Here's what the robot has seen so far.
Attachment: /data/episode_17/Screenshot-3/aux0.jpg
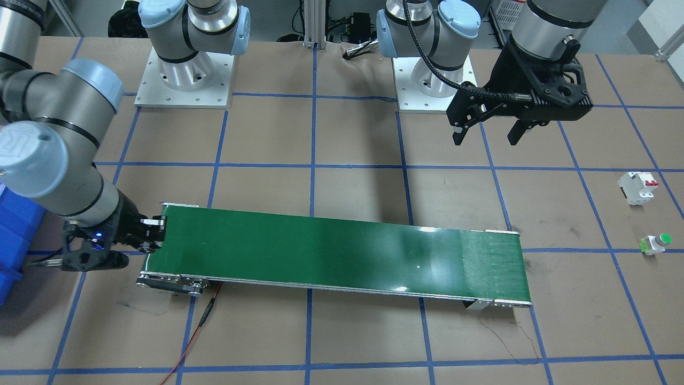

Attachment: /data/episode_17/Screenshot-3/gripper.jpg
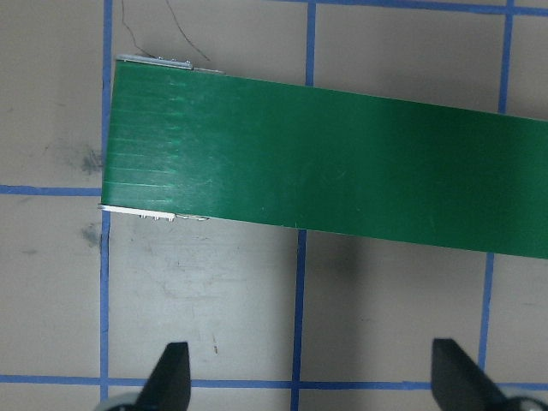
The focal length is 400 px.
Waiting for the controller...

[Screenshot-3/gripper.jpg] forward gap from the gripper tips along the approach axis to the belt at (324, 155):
27 centimetres.
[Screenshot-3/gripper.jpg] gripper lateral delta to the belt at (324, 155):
Right: 4 centimetres.
